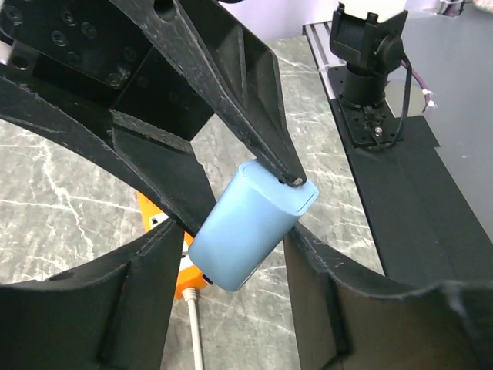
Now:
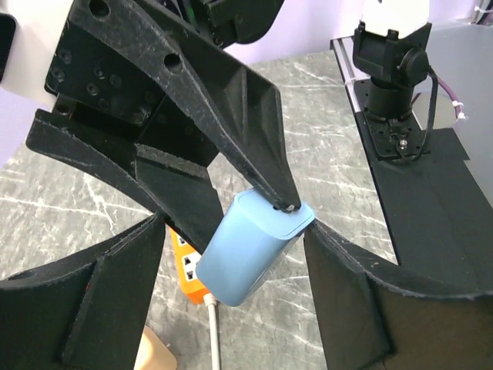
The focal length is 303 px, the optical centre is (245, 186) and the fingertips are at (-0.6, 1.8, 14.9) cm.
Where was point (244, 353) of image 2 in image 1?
[227, 347]
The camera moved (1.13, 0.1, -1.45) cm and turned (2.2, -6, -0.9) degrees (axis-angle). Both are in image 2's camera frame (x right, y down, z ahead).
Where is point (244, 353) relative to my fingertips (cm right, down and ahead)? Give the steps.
Same point in image 1: (227, 347)
Lens distortion: small
Corrected for the turn = (227, 347) rotated by (-2.2, 6, 0.9) degrees = (256, 362)
Disparity in x = 256 − 244 = 12 px
Pixels from centre = 256 − 245 = 11 px
Depth = (focal length × move right − pixels from centre × move ahead) / disparity = (303 × 1.13 − 11 × (-1.45)) / 12 = (342.39 − (-15.95)) / 12 = 358.34 / 12 = 29.9 cm
Right of the camera ≈ -0.1 cm
Down from the camera ≈ 16.7 cm
From the fingertips = (right, down, depth) − fingertips = (-0.1, 16.7, 29.9) − (-0.6, 1.8, 14.9) = (0.5, 14.9, 15.0) cm
Between the fingers? no
